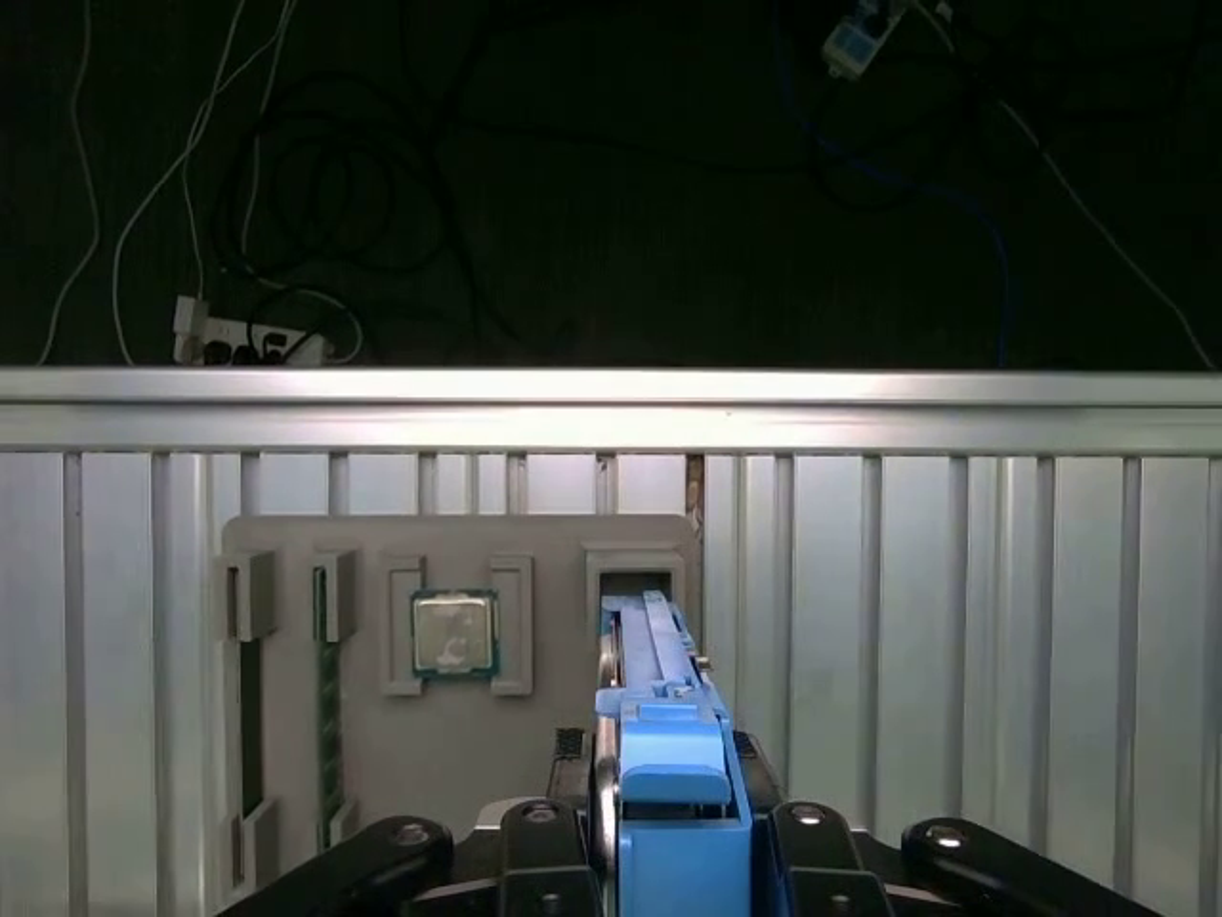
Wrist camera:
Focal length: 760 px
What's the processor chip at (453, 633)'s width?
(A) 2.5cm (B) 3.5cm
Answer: (B) 3.5cm
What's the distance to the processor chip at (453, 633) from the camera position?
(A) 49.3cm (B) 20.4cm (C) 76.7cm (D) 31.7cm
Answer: (D) 31.7cm
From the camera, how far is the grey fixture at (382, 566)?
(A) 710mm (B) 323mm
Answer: (B) 323mm
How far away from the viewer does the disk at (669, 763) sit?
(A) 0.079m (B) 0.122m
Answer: (B) 0.122m
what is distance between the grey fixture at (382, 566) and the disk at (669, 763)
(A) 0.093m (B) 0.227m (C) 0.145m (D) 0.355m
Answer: (B) 0.227m
